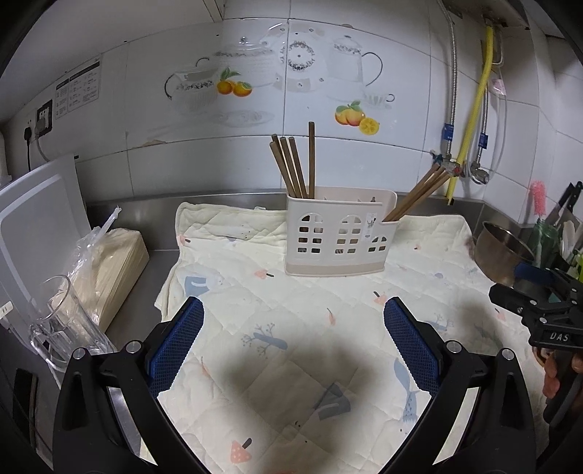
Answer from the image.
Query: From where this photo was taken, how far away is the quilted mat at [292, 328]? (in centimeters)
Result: Approx. 28.7 centimeters.
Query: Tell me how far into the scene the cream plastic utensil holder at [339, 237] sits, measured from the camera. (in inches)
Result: Approx. 13.8 inches.
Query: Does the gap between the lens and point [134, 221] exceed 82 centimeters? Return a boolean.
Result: False
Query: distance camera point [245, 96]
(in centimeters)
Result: Approx. 34.5 centimeters.
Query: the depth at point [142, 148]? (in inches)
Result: Approx. 13.9 inches.
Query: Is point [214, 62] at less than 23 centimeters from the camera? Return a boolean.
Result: False
